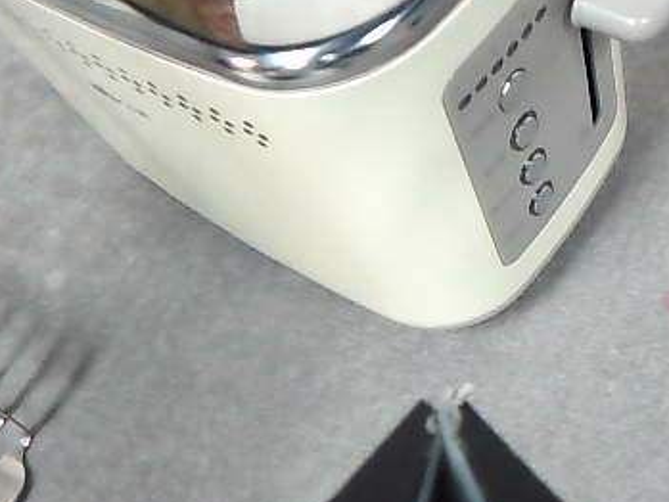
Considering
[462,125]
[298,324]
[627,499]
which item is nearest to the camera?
[462,125]

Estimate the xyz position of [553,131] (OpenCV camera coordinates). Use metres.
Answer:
(0.077, -0.042, 0.297)

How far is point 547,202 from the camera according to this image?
12.62 inches

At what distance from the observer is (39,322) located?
0.454 metres

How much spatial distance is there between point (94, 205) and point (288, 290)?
131 mm

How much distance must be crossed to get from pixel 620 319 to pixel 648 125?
0.100 m

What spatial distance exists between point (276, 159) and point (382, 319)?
0.462 feet

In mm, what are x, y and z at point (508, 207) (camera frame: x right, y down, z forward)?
(61, -15, 301)

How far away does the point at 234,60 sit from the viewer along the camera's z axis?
23.0cm

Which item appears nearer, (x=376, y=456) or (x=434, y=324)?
(x=376, y=456)

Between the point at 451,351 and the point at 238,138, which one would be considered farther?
the point at 451,351

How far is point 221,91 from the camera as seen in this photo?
0.798 feet

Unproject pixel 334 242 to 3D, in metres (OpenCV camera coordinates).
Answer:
(0.000, -0.003, 0.308)

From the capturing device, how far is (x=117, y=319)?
1.440ft

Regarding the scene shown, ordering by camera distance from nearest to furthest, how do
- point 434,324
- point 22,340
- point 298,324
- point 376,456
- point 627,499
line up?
point 376,456 < point 627,499 < point 434,324 < point 298,324 < point 22,340

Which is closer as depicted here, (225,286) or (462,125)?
(462,125)

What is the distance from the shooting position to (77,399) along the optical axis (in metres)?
0.424

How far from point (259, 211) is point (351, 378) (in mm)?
91

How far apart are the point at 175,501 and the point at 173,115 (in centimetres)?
17.3

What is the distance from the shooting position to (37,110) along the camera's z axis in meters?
0.534

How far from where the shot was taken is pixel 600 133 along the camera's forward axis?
1.094 feet

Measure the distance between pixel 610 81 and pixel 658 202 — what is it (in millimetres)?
77

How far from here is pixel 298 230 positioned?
1.063 ft
